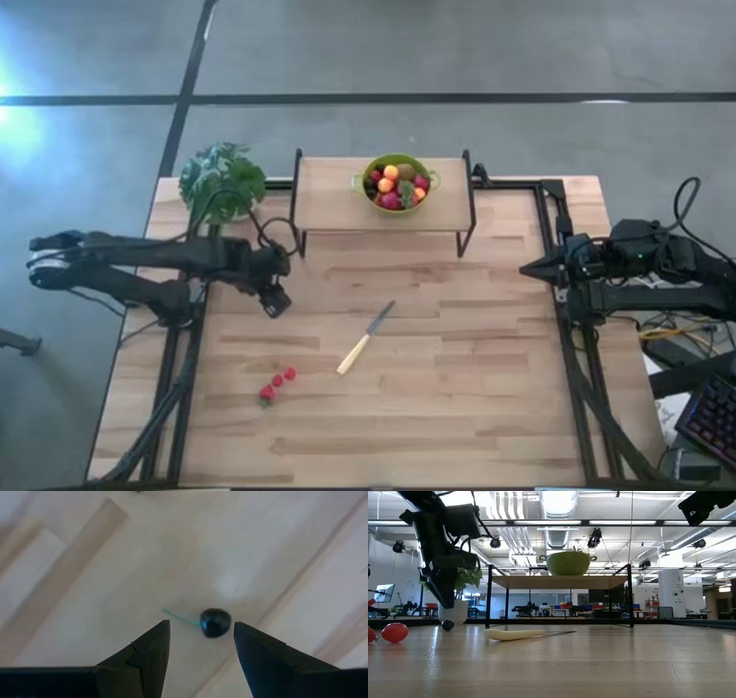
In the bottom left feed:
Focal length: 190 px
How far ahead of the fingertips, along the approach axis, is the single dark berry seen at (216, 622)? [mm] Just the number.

30

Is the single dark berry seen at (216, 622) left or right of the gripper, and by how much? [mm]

right 13

